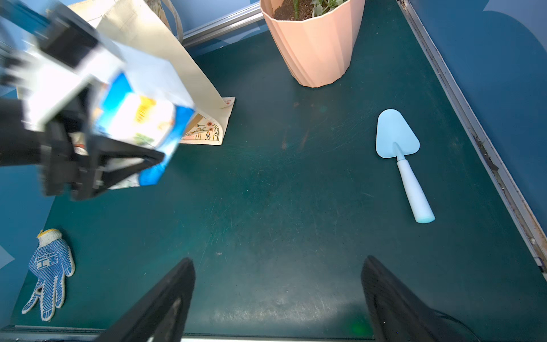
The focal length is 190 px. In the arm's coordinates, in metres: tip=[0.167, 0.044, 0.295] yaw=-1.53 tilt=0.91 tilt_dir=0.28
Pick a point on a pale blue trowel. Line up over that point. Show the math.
Pale blue trowel: at (397, 139)
Where the gripper would land: (320, 256)
Error right in the image ≈ 0.164 m
Error up in the image ≈ 0.194 m
Image right, in the arm's axes = (cos(yaw), sin(yaw)) = (cos(-1.53), sin(-1.53)) = (0.041, -0.999)
Image up, in the arm's axes = (-sin(yaw), cos(yaw)) = (0.999, 0.041)
Move = error right × image right + error up × image up = 0.164 × (0.041, -0.999) + 0.194 × (0.999, 0.041) = (0.201, -0.156) m
Target = tip + move = (0.167, 0.044) + (0.201, -0.156) = (0.368, -0.112) m
Length of the move = √(0.201² + (-0.156)²) = 0.254 m
Lined up before moving (within 0.02 m)? 0.254 ≥ 0.02, so no
